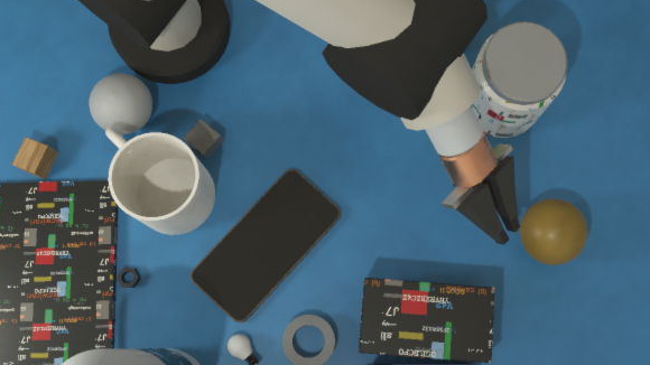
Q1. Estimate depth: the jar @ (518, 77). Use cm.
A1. approx. 78.5 cm

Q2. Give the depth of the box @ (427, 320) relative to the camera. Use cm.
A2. approx. 80.5 cm

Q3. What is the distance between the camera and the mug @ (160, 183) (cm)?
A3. approx. 90.7 cm

